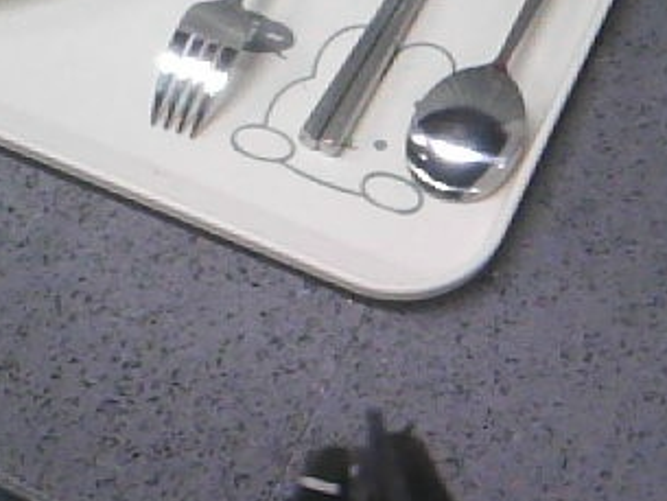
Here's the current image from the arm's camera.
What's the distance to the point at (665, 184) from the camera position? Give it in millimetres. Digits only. 348
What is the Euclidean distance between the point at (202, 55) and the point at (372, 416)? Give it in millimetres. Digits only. 157
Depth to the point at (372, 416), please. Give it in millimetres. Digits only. 279
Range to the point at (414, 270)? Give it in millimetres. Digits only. 328
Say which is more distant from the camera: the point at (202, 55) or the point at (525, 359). point at (202, 55)
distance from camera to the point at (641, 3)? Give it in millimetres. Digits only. 392
